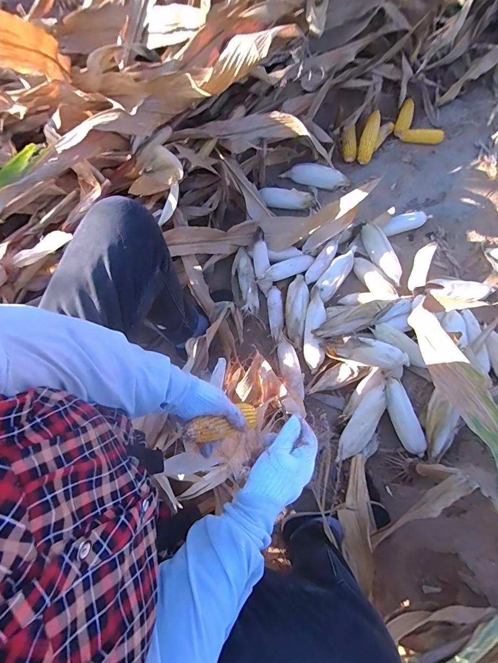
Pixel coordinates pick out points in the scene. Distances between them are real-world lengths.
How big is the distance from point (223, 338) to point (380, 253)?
561 millimetres

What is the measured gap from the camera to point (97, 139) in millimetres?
695

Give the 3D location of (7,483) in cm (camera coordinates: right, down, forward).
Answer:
(-15.4, 9.7, 21.0)

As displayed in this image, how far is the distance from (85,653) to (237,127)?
105.2cm

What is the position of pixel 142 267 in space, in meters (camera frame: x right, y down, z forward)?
(-0.176, -0.105, 0.542)

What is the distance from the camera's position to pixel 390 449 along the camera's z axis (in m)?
0.858

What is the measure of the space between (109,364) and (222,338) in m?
0.473

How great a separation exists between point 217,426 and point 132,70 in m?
0.943

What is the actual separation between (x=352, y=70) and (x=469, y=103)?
56.2cm

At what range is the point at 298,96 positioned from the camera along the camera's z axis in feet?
3.455

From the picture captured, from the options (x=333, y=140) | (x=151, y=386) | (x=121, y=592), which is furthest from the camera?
(x=333, y=140)

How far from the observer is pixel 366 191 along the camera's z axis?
823 mm

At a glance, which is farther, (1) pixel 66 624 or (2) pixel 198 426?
(2) pixel 198 426

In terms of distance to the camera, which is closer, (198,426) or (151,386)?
(151,386)

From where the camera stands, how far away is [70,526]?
24.6 centimetres

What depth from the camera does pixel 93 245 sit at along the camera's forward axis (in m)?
0.506

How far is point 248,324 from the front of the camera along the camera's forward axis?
0.974 meters

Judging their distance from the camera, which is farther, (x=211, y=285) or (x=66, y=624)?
(x=211, y=285)

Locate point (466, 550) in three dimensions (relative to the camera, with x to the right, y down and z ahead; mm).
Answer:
(453, 456, 687)

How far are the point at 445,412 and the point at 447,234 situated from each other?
0.615 metres

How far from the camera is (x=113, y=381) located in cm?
42.5

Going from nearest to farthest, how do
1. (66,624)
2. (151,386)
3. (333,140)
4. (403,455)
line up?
(66,624)
(151,386)
(403,455)
(333,140)

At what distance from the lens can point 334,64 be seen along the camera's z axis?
3.485 feet
